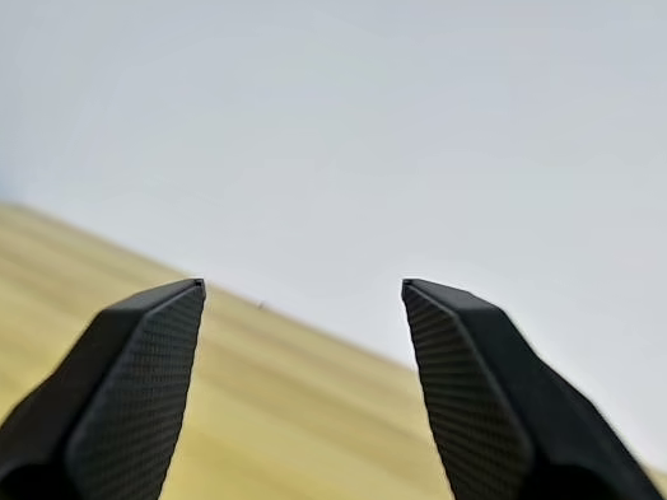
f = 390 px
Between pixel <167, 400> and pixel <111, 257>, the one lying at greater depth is pixel <111, 257>.
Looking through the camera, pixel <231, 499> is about 29.9 centimeters away.
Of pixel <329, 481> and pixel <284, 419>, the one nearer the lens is pixel <329, 481>.
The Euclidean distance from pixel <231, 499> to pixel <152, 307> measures 29.7 centimeters.
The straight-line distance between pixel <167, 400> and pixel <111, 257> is 81.5 centimeters.
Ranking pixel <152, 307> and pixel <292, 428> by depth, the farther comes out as pixel <292, 428>.
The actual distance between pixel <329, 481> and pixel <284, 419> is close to 9.2 centimeters.
